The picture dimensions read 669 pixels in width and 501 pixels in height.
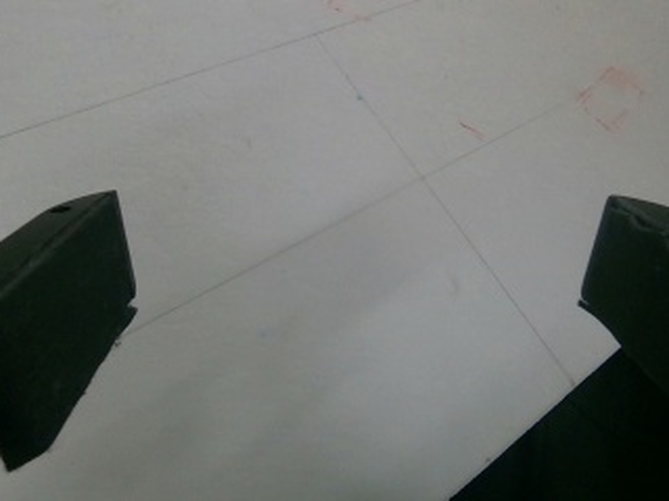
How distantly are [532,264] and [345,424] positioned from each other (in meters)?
0.109

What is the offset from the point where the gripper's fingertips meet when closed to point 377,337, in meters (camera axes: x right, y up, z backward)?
(0.013, -0.038, -0.066)

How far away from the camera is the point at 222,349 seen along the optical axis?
16.0cm

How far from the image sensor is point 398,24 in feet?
0.789

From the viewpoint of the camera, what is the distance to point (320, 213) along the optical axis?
18.9 cm

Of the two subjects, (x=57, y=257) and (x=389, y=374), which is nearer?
(x=57, y=257)

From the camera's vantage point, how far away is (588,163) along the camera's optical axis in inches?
9.14

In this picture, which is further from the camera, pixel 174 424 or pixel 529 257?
pixel 529 257

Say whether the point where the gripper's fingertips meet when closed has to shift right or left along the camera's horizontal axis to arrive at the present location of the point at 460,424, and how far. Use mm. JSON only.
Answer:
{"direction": "right", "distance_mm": 43}

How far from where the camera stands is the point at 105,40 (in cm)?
19.9

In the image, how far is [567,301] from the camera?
19.8cm

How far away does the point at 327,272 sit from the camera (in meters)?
0.179

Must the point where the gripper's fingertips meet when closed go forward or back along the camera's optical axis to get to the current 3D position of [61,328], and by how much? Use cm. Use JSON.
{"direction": "back", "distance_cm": 4.2}

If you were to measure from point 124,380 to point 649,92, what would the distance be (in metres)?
0.308

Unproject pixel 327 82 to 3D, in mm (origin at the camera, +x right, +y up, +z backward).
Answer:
(-4, 80, -216)

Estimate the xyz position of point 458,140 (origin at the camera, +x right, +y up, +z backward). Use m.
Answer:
(0.060, 0.053, -0.219)

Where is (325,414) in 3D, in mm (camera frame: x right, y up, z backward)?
(-3, -58, -159)

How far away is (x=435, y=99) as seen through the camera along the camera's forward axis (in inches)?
8.91

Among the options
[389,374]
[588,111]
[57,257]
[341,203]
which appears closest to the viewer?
[57,257]

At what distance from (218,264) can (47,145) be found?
0.271ft

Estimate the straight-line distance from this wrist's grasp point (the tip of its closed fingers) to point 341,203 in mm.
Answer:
86

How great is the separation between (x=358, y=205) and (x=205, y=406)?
0.324ft

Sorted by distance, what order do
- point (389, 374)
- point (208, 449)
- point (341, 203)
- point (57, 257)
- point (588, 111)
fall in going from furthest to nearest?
1. point (588, 111)
2. point (341, 203)
3. point (389, 374)
4. point (208, 449)
5. point (57, 257)

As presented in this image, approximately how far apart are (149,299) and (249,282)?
3.6cm

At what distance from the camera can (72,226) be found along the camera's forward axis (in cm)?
7.0

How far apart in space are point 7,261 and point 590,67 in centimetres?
29.6

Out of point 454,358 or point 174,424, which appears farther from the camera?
point 454,358
